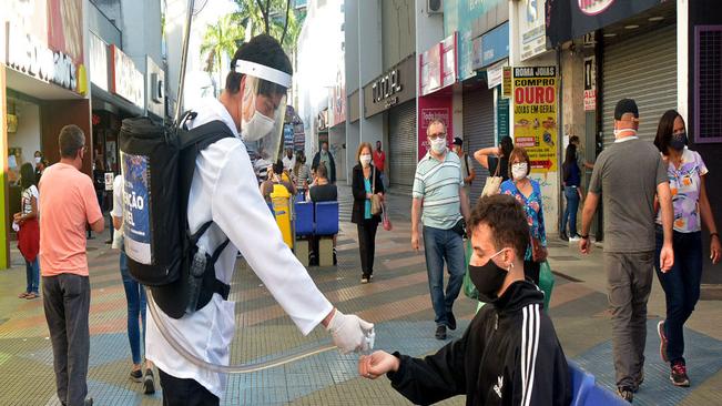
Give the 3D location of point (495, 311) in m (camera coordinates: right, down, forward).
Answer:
(0.45, 0.36, 2.71)

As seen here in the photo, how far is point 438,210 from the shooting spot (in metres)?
7.66

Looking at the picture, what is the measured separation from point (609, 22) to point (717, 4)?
210cm

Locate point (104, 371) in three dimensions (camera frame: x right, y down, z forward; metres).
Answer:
(-2.14, 1.40, 6.81)

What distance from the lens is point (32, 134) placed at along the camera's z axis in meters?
20.8

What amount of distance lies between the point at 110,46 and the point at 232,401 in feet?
72.9

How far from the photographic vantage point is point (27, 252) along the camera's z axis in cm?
1032

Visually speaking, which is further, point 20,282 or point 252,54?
point 20,282

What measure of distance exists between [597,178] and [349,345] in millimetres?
3510

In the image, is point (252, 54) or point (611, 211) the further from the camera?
point (611, 211)

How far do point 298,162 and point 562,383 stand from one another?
1705 centimetres

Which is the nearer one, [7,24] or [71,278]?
[71,278]

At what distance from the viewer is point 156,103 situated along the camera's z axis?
39594 millimetres

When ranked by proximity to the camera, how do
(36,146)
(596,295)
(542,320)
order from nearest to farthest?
(542,320), (596,295), (36,146)

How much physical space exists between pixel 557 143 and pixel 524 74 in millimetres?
1430

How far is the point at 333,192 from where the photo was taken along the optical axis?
13000 millimetres

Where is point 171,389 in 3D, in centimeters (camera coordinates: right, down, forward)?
(-67, 66, 287)

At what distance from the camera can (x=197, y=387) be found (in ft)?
9.46

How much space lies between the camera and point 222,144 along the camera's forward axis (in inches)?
110

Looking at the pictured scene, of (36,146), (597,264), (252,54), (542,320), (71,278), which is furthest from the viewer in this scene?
(36,146)

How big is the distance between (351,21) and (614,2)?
31279 millimetres

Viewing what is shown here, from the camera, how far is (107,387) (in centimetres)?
631

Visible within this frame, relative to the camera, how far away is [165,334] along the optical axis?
9.43 feet
